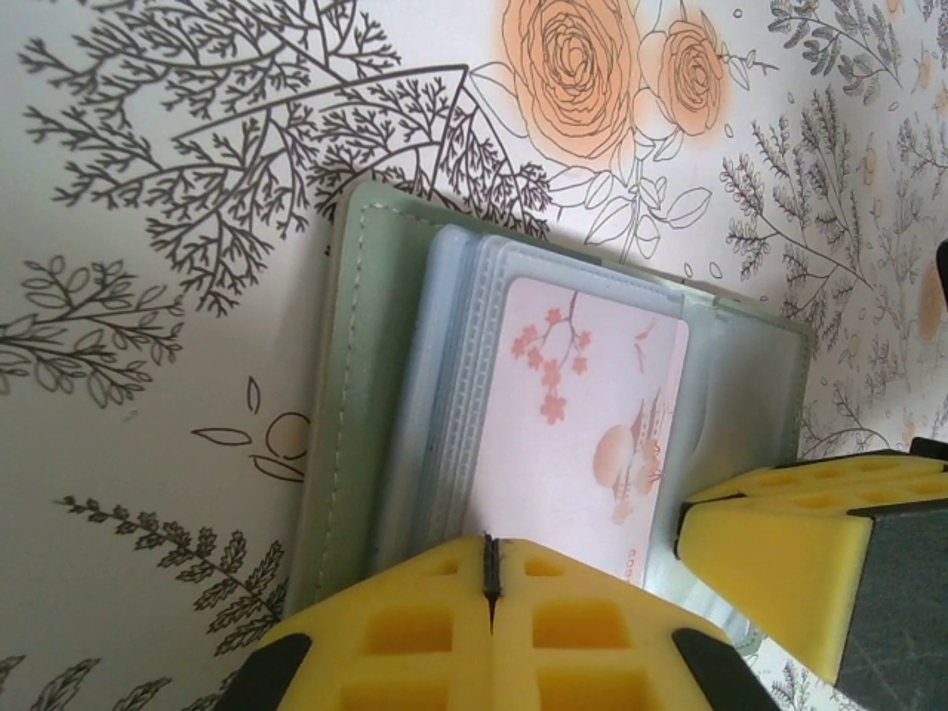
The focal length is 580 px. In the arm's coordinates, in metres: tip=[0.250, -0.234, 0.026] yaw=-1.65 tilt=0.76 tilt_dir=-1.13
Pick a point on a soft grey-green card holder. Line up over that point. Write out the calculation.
Soft grey-green card holder: at (350, 445)
Spot straight below the gripper: (439, 540)
Gap right in the picture ≈ -0.018 m
Gap up in the picture ≈ 0.022 m
Picture right, in the arm's axes = (cos(yaw), sin(yaw)) = (cos(-1.65), sin(-1.65)) = (-0.079, -0.997)
Picture up, in the arm's axes = (-sin(yaw), cos(yaw)) = (0.997, -0.079)
Move = gap right * picture right + gap up * picture up = -0.018 * (-0.079, -0.997) + 0.022 * (0.997, -0.079) = (0.023, 0.016) m
New position = tip + move = (0.250, -0.234) + (0.023, 0.016) = (0.273, -0.218) m
Distance to move = sqrt(0.023^2 + 0.016^2) = 0.028 m
Lined up before the move (within 0.02 m)? 0.028 >= 0.02, so no
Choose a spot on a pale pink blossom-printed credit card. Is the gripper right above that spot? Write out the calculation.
Pale pink blossom-printed credit card: at (593, 430)
Spot straight below the gripper: (439, 540)
Gap right in the picture ≈ 0.030 m
Gap up in the picture ≈ 0.017 m
Picture right, in the arm's axes = (cos(yaw), sin(yaw)) = (cos(-1.65), sin(-1.65)) = (-0.079, -0.997)
Picture up, in the arm's axes = (-sin(yaw), cos(yaw)) = (0.997, -0.079)
Move = gap right * picture right + gap up * picture up = 0.030 * (-0.079, -0.997) + 0.017 * (0.997, -0.079) = (0.015, -0.031) m
New position = tip + move = (0.250, -0.234) + (0.015, -0.031) = (0.265, -0.265) m
Distance to move = sqrt(0.015^2 + (-0.031)^2) = 0.034 m
Lined up (within 0.02 m)? 0.034 >= 0.02, so no
